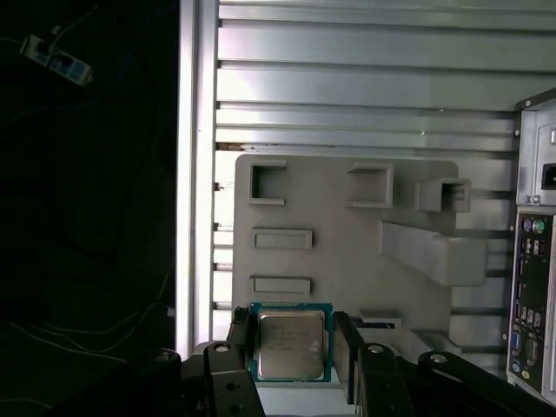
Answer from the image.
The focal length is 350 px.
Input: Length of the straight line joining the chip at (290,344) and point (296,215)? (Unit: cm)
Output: Approximately 19.1 cm.
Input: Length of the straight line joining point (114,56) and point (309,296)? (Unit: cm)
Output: Approximately 117.2 cm.
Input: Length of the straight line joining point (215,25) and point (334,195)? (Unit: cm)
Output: Approximately 20.2 cm.
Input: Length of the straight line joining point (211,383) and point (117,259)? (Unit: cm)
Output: Approximately 121.8 cm.
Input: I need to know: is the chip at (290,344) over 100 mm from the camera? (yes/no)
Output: Yes.
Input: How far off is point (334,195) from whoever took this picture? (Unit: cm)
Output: Approximately 33.5 cm.
